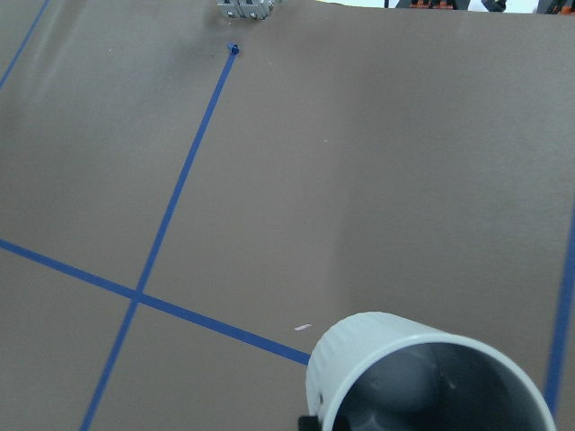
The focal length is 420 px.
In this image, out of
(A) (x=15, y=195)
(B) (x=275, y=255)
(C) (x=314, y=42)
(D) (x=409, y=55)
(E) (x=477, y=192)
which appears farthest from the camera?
(A) (x=15, y=195)

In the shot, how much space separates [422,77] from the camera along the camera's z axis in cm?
43.5

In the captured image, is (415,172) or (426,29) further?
(426,29)

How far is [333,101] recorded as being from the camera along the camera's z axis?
456mm

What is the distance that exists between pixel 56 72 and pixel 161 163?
0.874 ft

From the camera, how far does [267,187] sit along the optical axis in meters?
0.448

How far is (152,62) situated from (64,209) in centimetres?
22.5

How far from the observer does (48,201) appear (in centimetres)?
53.4

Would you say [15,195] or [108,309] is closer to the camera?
[108,309]

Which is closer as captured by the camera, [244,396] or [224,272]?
[244,396]

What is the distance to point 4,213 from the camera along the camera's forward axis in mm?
551

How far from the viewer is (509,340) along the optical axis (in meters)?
0.337

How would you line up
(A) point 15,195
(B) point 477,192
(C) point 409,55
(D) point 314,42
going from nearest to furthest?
(B) point 477,192
(C) point 409,55
(D) point 314,42
(A) point 15,195

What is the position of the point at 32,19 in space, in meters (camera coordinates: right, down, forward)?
(-0.414, -0.316, 0.669)

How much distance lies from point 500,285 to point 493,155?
0.121 meters

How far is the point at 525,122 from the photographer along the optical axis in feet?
1.275

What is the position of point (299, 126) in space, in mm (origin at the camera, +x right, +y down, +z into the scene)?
(12, -97, 460)

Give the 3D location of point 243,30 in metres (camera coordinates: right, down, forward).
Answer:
(-0.058, -0.233, 0.528)

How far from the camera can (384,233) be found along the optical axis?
1.295 ft

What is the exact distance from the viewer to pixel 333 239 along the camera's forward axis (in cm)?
40.8

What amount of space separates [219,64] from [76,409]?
42.4cm

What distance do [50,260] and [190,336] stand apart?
0.217 m

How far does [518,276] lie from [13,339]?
0.541 meters
